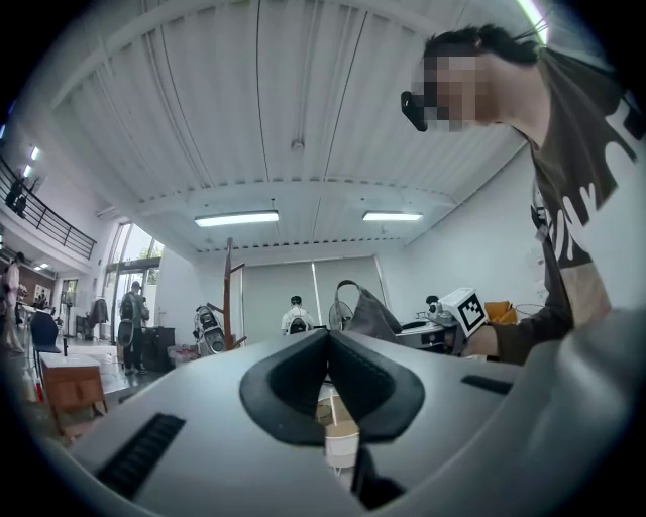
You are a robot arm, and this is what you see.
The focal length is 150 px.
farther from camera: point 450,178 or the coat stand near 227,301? point 450,178
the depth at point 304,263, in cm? 389.2 centimeters
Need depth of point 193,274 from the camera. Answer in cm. 307.5 centimeters
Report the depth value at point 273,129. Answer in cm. 120.4 centimeters
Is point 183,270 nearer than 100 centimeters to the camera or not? nope
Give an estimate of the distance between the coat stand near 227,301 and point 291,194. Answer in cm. 169.8 centimeters
